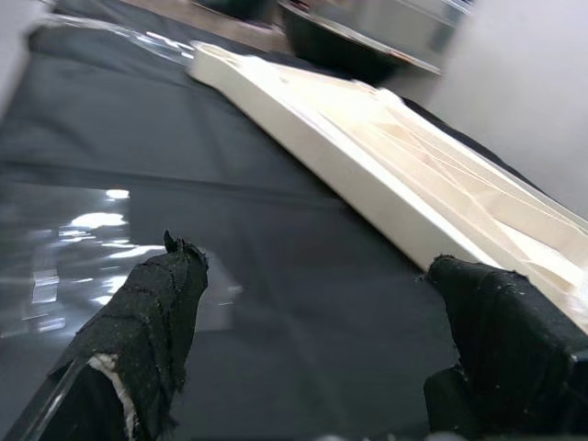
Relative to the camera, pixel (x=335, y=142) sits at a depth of 33.1 cm.
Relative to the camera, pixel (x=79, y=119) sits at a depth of 28.5 cm.
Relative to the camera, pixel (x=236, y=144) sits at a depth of 35.4 cm.
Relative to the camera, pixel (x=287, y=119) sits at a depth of 36.8 cm.
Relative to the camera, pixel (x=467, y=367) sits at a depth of 8.3 cm.
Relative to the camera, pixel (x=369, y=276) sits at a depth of 26.3 cm.
